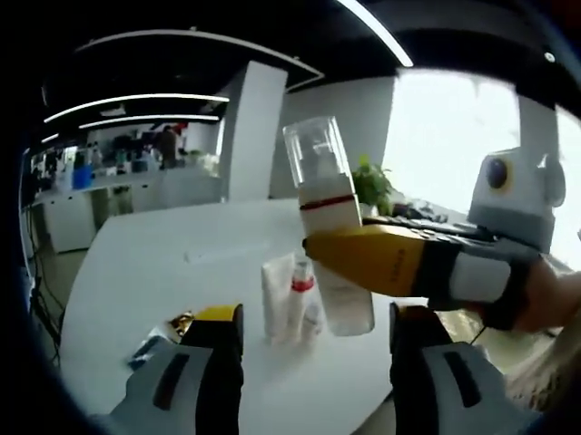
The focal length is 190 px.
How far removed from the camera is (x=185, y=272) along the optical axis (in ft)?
1.442

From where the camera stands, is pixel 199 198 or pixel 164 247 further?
pixel 199 198

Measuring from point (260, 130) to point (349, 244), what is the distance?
2.922m

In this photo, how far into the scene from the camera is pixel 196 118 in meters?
3.979

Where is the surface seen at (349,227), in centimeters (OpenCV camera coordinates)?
(1.8, 0.2, 8.5)

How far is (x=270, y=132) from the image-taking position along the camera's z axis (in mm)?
2681

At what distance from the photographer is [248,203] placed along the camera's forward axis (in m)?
1.148

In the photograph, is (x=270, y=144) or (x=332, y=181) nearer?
(x=332, y=181)

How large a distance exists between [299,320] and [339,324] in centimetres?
25.5

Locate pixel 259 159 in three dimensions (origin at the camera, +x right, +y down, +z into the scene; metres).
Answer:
(-0.766, -0.962, 2.754)

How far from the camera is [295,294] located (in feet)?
0.972

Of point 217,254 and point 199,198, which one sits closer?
point 217,254

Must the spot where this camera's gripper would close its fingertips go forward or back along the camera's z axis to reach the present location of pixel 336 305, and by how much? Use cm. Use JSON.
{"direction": "back", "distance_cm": 3.1}

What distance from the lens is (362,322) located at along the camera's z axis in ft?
0.305

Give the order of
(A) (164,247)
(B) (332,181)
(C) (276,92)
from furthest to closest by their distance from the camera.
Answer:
(C) (276,92) > (A) (164,247) > (B) (332,181)

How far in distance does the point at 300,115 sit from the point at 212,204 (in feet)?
8.824

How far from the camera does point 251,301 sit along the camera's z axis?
15.90 inches

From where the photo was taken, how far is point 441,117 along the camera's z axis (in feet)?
5.246

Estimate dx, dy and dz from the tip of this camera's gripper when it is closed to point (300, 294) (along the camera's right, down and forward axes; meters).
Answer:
(-0.011, 0.064, 0.171)

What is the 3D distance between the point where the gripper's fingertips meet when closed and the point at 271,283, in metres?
0.138

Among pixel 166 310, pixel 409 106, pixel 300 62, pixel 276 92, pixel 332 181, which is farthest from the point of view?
pixel 276 92

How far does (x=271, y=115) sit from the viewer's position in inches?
100.28

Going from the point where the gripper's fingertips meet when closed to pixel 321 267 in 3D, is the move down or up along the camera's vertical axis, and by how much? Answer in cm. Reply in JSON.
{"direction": "up", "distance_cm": 2.9}

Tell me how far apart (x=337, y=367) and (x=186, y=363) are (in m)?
0.313

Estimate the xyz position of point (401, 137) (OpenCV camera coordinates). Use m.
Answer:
(1.136, -1.061, 2.016)

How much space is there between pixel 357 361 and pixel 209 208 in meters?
0.990

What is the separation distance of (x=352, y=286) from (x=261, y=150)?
9.706ft
